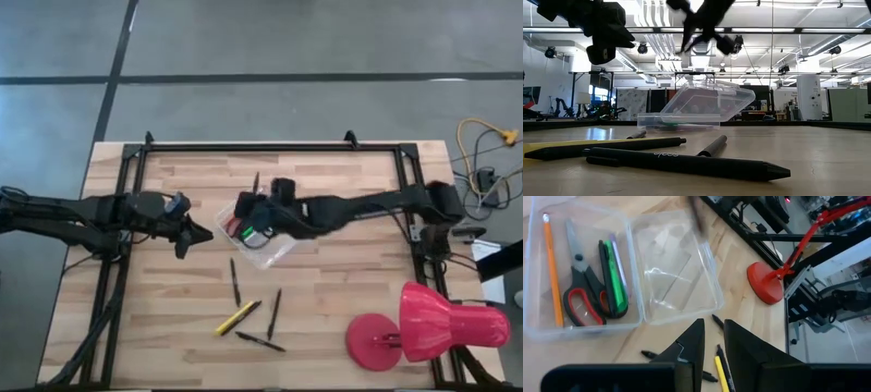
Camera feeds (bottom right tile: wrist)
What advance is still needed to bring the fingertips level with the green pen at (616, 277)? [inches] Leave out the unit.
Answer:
7
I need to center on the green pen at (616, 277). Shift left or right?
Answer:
left
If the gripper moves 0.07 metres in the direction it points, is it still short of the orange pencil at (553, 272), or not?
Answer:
Yep.
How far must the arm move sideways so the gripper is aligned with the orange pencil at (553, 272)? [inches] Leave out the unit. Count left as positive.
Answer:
8
